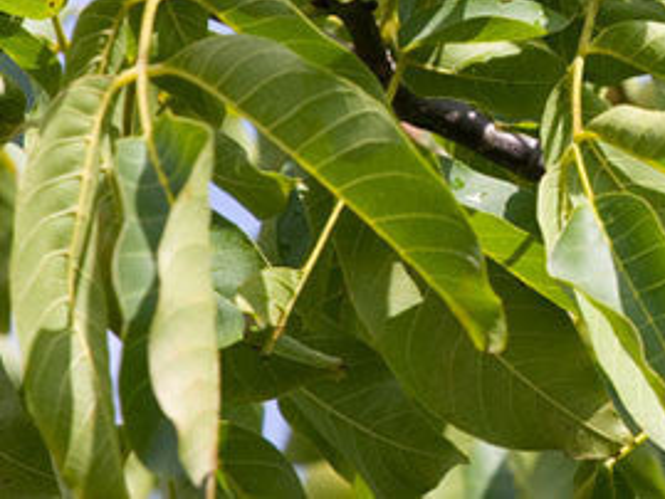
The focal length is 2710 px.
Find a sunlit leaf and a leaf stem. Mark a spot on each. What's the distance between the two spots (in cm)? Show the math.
Sunlit leaf: pixel (352, 161), depth ≈ 66.4 cm
Leaf stem: pixel (147, 62), depth ≈ 70.6 cm
Difference in the image plane ≈ 6.1 cm
Depth difference = 70.6 - 66.4 = 4.2 cm
Distance = √(difference in the image plane² + depth difference²) = √(6.1² + 4.2²) = 7.4 cm
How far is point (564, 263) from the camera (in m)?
0.693
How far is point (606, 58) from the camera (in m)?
0.799
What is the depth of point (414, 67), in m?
0.821
